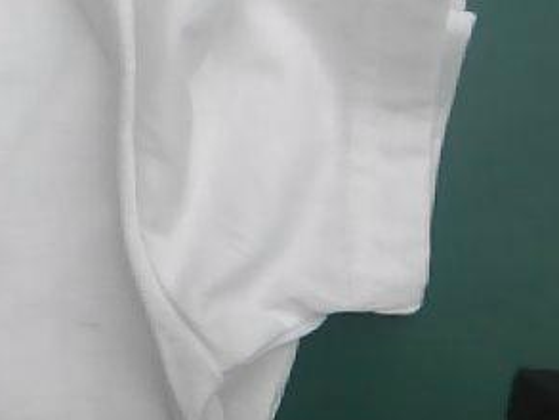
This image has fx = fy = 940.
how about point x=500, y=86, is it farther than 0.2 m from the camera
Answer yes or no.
yes

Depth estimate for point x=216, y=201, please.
0.260 m

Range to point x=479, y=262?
0.272 m

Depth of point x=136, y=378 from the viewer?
0.272 m

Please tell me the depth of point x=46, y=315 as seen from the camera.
0.266 m

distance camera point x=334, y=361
0.275 m

